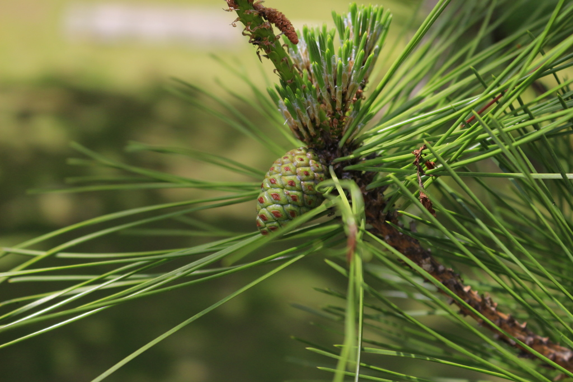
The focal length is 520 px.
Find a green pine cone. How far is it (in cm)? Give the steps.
Pixel: (290, 189)
Edges: (260, 231), (314, 152)
Size in the image = sqrt((314 - 260)^2 + (231 - 152)^2) = 96 px
Real size: about 4.0 cm
Depth = focal length * real size / size in the image = 520 * 4.0 / 96 = 21.7 cm
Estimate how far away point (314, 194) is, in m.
0.224
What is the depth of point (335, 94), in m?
0.229
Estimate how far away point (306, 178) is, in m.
0.222
